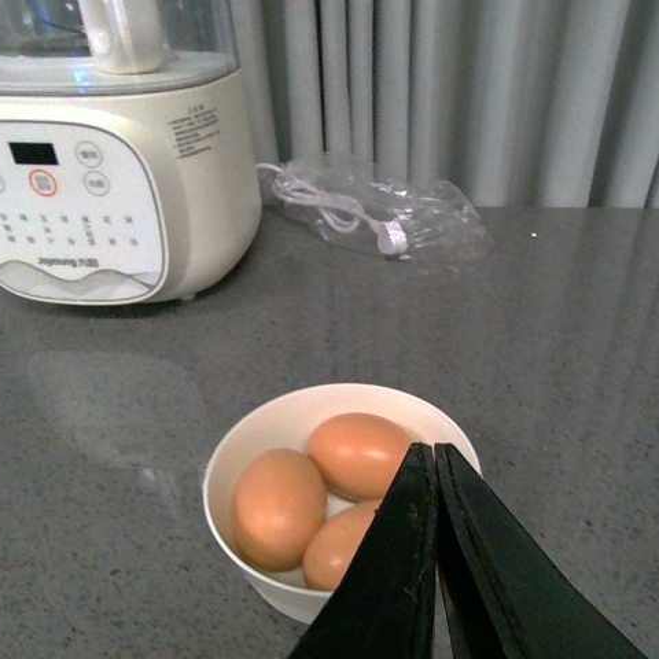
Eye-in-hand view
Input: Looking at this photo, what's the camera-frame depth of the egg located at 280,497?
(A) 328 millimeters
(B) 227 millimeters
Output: (B) 227 millimeters
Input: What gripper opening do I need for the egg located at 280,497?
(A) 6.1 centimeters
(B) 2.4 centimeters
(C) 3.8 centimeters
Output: (C) 3.8 centimeters
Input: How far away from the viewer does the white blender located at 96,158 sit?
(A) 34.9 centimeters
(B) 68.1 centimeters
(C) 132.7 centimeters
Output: (A) 34.9 centimeters
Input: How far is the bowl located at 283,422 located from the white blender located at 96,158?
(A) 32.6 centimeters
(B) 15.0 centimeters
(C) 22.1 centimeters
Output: (C) 22.1 centimeters
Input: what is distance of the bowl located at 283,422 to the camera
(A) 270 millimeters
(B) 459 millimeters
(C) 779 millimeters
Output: (A) 270 millimeters
